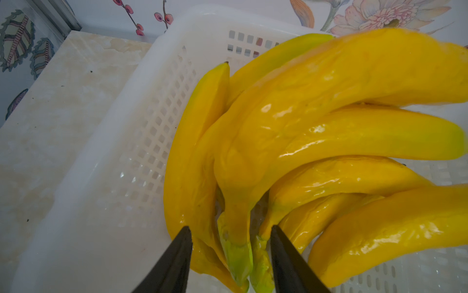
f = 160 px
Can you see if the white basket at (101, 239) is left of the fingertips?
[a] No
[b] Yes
[b] Yes
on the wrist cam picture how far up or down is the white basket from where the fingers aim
down: 19 mm
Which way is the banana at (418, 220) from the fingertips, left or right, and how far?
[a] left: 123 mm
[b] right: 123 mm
[b] right: 123 mm
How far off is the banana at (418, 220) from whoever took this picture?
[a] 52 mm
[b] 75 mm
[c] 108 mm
[c] 108 mm
